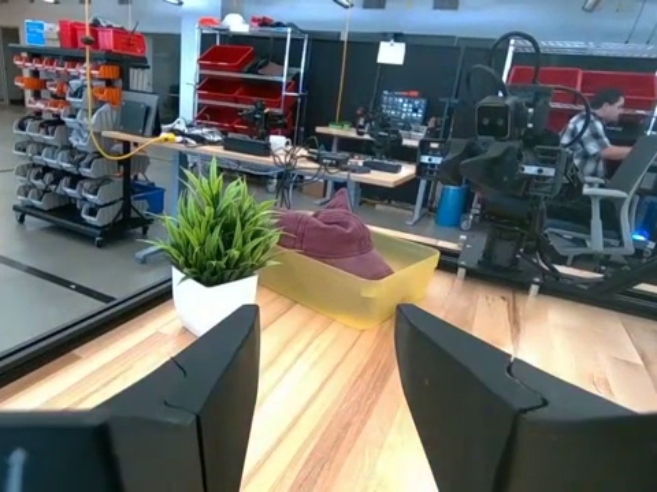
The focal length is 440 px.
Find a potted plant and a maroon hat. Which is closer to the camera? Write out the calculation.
Potted plant: pixel (223, 231), depth ≈ 43.0 cm
Maroon hat: pixel (330, 234), depth ≈ 56.6 cm
Compare the depths: 43.0 < 56.6
Closer to the camera: potted plant
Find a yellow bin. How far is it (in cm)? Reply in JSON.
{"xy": [357, 301], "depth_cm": 50.1}
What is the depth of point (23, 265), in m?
2.706
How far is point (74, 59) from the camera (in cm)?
296.5
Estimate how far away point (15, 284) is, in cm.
246.4
